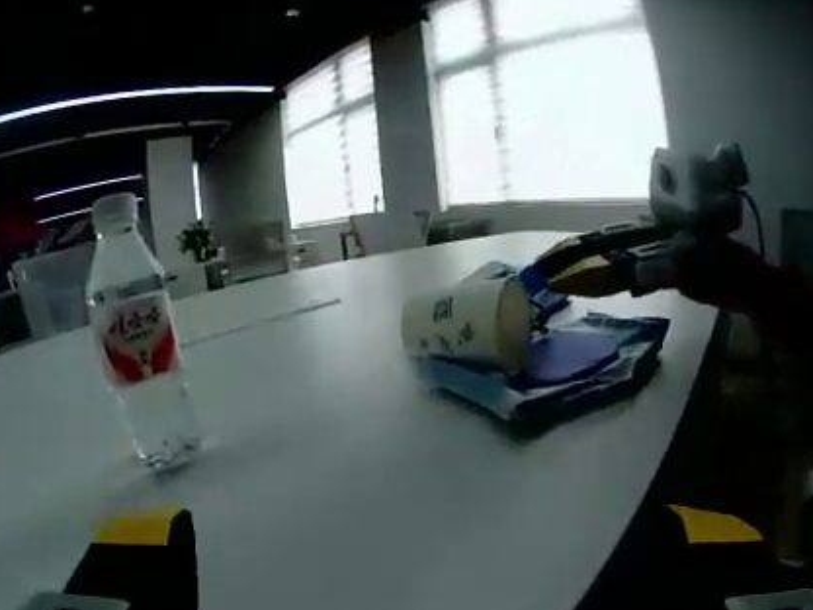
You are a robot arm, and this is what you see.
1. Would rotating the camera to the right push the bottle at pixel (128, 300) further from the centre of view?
Yes.
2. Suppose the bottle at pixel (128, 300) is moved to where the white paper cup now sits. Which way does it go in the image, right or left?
Right.
